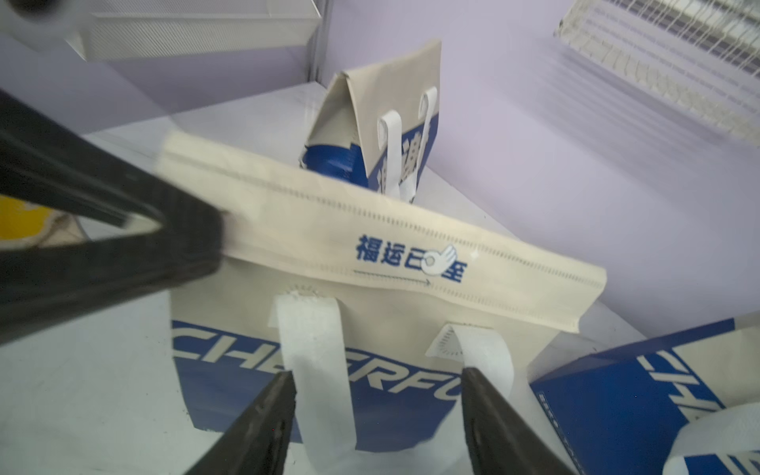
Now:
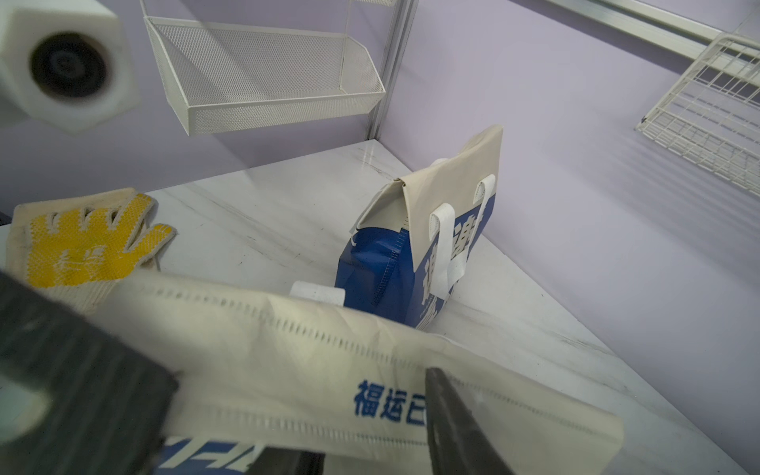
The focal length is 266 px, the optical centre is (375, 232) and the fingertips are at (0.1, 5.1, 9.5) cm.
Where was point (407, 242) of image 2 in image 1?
[358, 156]
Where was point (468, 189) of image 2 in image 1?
[413, 99]
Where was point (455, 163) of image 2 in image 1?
[398, 64]
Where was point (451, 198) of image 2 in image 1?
[398, 106]
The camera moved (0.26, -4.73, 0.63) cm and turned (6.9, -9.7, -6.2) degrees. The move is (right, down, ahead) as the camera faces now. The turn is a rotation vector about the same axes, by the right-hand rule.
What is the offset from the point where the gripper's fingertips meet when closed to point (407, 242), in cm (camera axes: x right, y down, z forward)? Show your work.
In image 1: (358, 156)
Lens distortion: small, but non-square pixels can throw off triangulation
Depth: about 27.4 cm
Right of the camera = (x - centre x) * depth / focal length = (407 - 375) * 27.4 / 266 = 3.3 cm
Down from the camera = (y - centre y) * depth / focal length = (242 - 232) * 27.4 / 266 = 1.0 cm
Offset = (right, down, depth) - fingertips = (3.3, 1.0, 27.4) - (0.1, 5.1, 9.5) = (3.2, -4.1, 17.9) cm
Between the fingers? no
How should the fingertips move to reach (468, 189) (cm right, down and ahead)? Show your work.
In image 1: (413, 99)
Lens distortion: small, but non-square pixels can throw off triangulation
Depth: about 28.3 cm
Right of the camera: about 9.9 cm
Down from the camera: about -4.3 cm
Offset = (right, down, depth) - fingertips = (9.9, -4.3, 28.3) - (0.1, 5.1, 9.5) = (9.8, -9.4, 18.8) cm
Between the fingers? no
